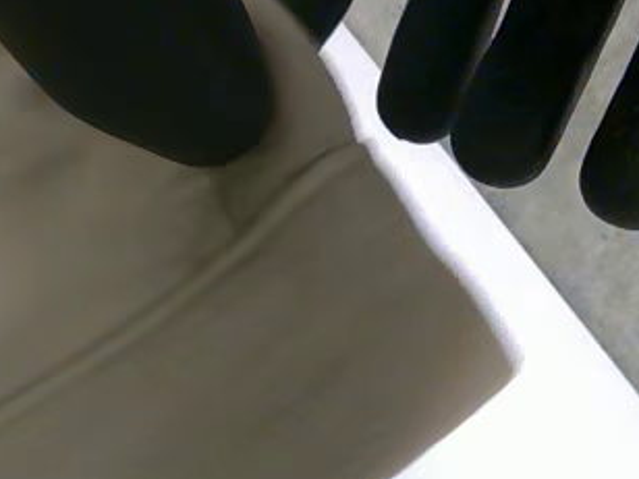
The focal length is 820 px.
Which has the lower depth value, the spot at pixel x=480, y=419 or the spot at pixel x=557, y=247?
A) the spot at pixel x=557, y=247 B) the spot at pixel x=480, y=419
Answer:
B
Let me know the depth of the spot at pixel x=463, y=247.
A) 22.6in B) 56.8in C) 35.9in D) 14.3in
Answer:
A
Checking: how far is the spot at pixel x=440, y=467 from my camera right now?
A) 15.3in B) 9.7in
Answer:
A
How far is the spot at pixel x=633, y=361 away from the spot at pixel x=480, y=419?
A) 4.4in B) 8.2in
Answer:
B
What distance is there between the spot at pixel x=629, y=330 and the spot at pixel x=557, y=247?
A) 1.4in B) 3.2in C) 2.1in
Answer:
B
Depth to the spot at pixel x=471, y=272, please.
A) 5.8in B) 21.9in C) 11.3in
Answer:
B
